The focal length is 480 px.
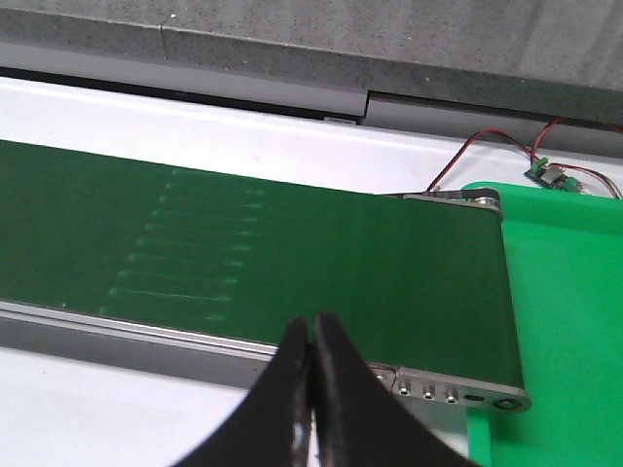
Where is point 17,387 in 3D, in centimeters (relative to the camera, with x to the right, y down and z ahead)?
(-20.6, 11.7, 34.1)

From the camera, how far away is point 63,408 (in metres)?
0.334

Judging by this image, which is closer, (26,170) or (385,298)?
(385,298)

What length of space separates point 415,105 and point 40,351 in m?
0.441

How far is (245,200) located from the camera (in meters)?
0.382

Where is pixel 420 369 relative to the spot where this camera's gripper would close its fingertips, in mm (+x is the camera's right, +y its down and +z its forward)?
(65, 58, 177)

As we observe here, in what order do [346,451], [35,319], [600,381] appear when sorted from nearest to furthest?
[346,451], [35,319], [600,381]

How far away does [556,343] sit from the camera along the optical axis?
384 mm

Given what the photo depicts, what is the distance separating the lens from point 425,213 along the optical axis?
0.382m

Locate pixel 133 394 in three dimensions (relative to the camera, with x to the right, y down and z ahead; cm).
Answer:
(-12.4, 12.3, 34.4)

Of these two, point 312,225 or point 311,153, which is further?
point 311,153

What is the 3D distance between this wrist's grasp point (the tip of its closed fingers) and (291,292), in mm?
211

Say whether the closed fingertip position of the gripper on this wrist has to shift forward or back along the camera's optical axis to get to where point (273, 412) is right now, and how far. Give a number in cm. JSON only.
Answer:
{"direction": "back", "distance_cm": 4.3}

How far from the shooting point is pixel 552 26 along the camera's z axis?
563 mm

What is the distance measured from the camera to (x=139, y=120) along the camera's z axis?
555mm

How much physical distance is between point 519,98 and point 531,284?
19.9 centimetres

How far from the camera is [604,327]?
0.396m

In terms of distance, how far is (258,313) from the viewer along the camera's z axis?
1.032 ft

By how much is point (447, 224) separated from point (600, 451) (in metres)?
0.186

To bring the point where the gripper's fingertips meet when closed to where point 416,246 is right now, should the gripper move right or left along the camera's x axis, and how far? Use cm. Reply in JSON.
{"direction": "right", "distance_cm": 7.8}

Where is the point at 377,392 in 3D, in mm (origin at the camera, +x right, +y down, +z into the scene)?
(11, 28, 79)

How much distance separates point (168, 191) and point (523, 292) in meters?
0.311

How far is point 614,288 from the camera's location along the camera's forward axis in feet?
1.389

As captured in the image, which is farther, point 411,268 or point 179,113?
point 179,113

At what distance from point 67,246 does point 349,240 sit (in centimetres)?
20.3

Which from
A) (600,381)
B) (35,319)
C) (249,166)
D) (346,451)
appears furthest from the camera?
(249,166)

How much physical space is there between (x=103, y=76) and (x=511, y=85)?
46.5 centimetres
